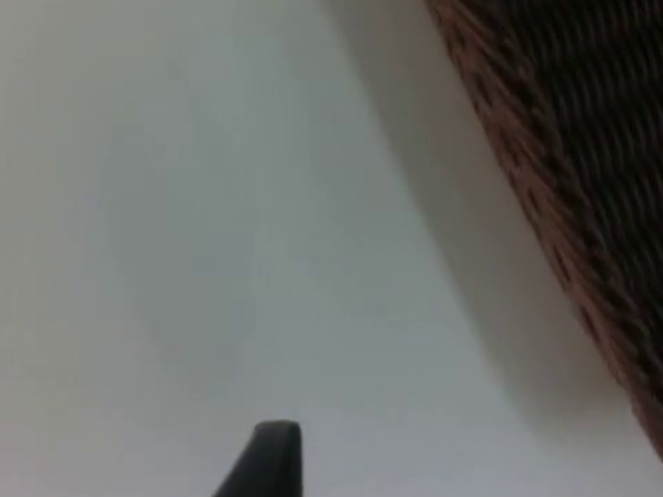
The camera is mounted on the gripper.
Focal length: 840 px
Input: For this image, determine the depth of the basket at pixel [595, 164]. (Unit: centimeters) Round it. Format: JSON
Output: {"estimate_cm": 35}
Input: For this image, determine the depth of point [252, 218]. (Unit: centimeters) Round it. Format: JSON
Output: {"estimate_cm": 32}
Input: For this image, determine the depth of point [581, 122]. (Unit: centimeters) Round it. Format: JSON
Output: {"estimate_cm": 35}
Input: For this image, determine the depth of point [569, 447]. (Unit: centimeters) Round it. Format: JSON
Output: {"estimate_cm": 33}
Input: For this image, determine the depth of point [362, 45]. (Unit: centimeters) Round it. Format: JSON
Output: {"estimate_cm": 34}
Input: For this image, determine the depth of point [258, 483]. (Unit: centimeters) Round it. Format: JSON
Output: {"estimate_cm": 13}
